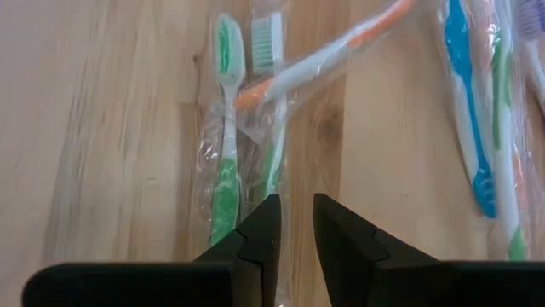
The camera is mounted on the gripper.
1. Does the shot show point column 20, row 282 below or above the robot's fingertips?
below
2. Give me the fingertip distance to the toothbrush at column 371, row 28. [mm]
111
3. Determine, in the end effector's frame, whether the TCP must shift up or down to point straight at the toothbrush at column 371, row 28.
up
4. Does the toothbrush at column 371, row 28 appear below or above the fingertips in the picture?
above
